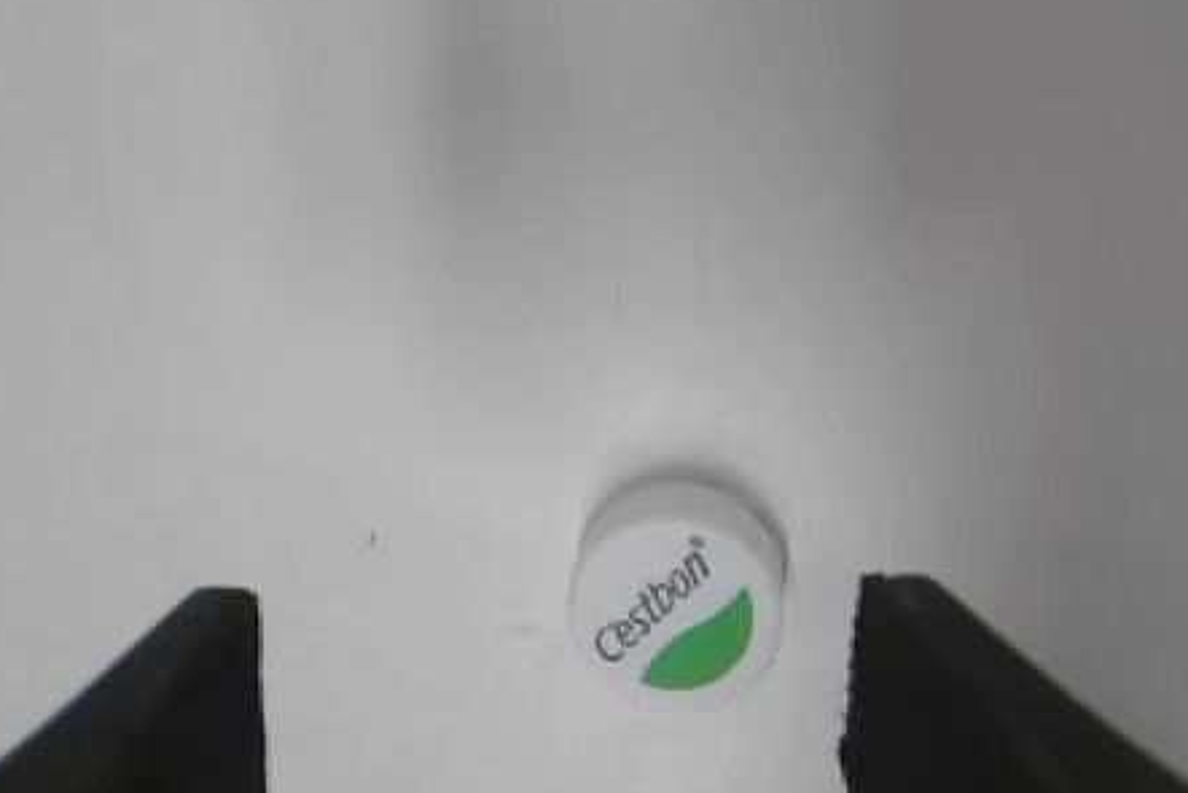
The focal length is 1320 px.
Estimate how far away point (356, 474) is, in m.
0.203
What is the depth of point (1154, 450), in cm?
18.4
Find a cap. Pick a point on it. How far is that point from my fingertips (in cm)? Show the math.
Where the fingertips would meet: at (557, 682), depth ~ 12.1 cm
Cap: at (678, 590), depth ~ 18.7 cm
Forward = object depth - fingertip depth = 18.7 - 12.1 = 6.6 cm
Right of the fingertips ~ 1.7 cm
Down from the fingertips ~ 0.1 cm
Total distance = sqrt(forward**2 + right**2 + down**2) = sqrt(6.6**2 + 1.7**2 + 0.1**2) = 6.8 cm
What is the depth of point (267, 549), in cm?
20.9
